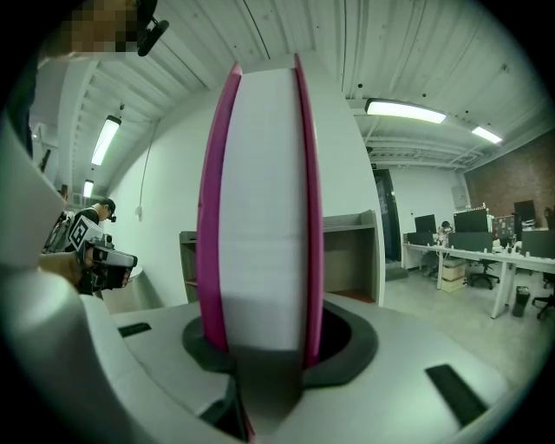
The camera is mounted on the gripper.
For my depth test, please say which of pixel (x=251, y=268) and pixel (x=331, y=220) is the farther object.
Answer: I think pixel (x=331, y=220).
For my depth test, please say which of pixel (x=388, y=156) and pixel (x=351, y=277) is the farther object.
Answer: I think pixel (x=388, y=156).
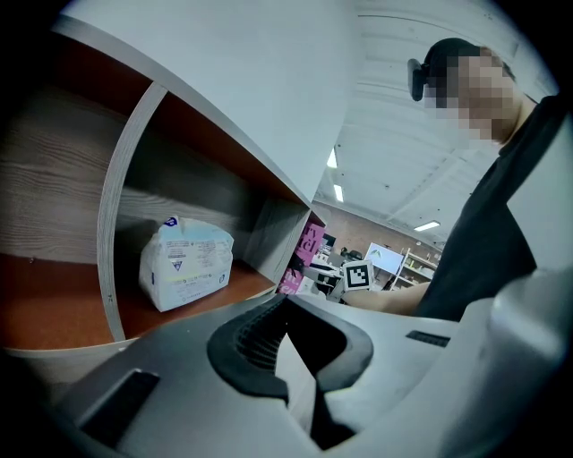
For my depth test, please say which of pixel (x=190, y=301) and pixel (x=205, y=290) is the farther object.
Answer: I think pixel (x=205, y=290).
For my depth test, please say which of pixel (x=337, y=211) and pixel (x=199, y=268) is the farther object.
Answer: I think pixel (x=337, y=211).
